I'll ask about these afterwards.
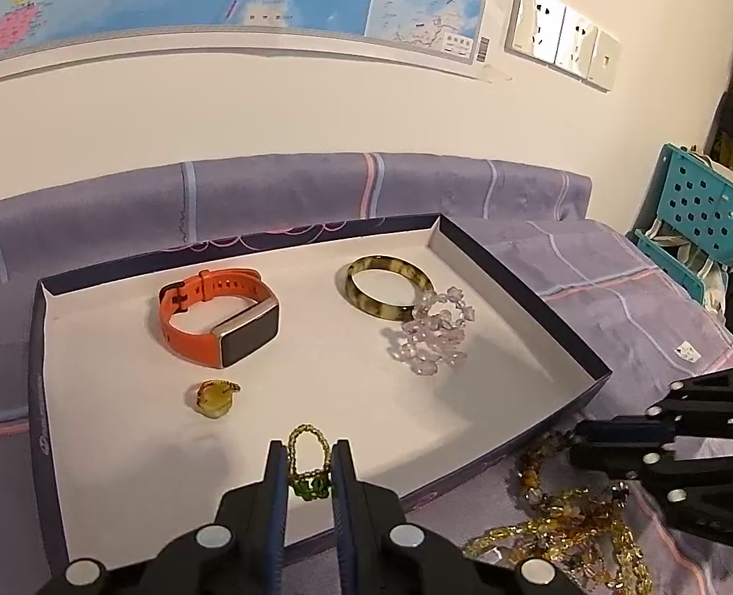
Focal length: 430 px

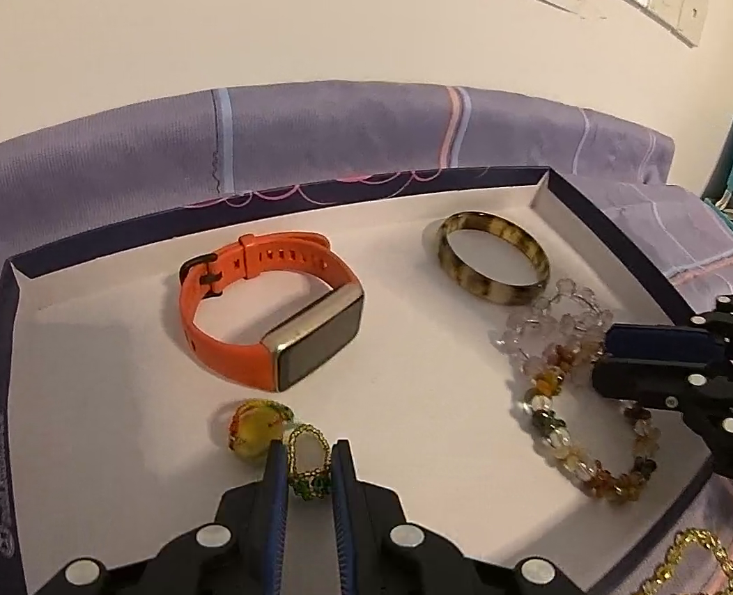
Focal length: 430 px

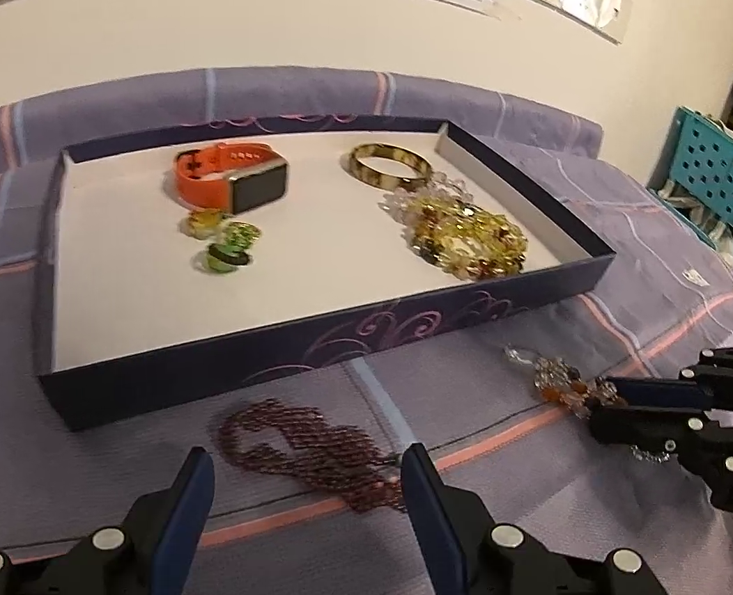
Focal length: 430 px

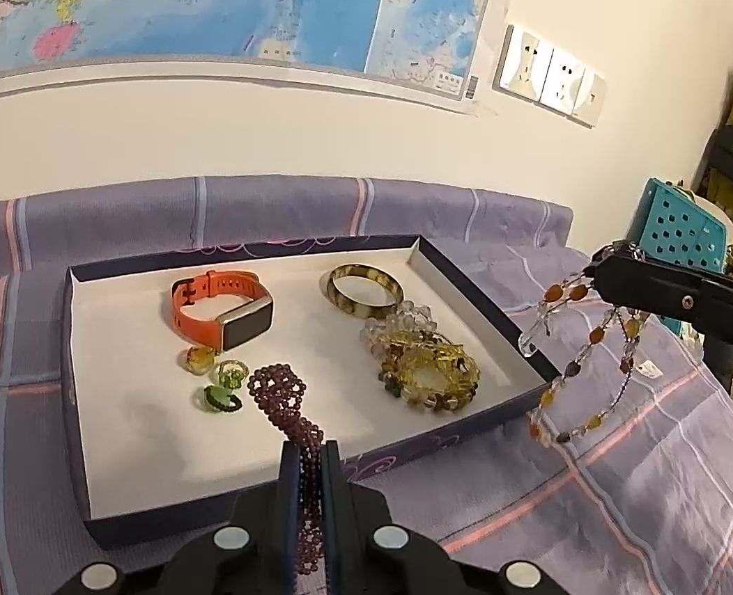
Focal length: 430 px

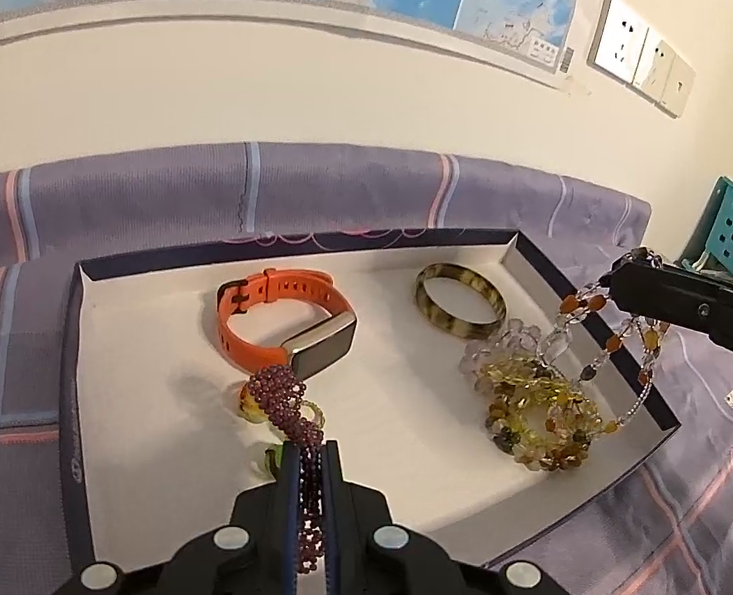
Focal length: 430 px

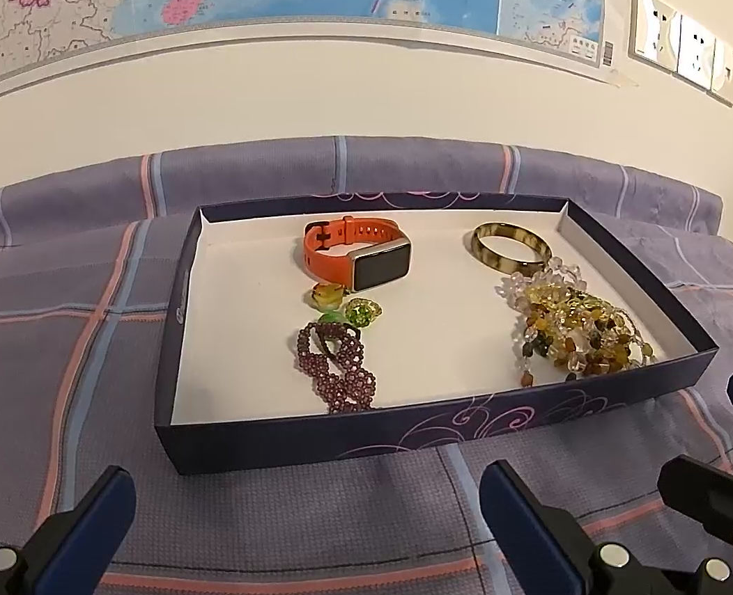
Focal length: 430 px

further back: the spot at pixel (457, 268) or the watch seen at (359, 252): The spot at pixel (457, 268).
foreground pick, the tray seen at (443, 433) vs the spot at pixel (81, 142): The tray seen at (443, 433).
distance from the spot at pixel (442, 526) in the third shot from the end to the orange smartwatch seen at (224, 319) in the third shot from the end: 0.17 metres.
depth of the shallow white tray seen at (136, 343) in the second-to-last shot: 0.18 metres.
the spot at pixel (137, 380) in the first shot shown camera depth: 0.19 metres.
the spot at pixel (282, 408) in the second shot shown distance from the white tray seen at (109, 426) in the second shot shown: 0.06 metres.
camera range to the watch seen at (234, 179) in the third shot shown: 0.21 metres.
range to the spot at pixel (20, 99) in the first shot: 0.21 metres.
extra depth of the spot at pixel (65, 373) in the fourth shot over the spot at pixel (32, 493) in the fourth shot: 0.03 metres.
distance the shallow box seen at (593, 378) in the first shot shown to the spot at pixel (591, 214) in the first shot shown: 0.57 metres.
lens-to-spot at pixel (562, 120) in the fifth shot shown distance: 0.40 metres.
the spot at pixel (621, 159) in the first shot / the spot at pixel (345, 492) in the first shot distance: 0.80 metres.
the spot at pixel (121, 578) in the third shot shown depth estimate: 0.06 metres.
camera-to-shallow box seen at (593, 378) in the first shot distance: 0.24 metres.
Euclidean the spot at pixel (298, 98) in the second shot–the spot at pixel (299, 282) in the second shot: 0.14 metres.
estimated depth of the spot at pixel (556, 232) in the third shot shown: 0.28 metres.
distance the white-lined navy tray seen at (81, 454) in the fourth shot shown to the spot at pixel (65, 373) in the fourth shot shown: 0.05 metres.
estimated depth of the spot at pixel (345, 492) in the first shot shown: 0.09 metres.
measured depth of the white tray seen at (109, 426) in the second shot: 0.12 metres.
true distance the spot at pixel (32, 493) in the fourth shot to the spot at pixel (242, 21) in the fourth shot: 0.37 metres.
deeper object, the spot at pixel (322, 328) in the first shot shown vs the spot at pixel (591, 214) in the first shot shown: The spot at pixel (591, 214) in the first shot shown.
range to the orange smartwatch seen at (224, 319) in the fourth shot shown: 0.24 metres.
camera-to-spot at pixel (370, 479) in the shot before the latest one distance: 0.17 metres.
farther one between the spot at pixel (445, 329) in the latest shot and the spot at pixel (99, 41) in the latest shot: The spot at pixel (99, 41) in the latest shot.
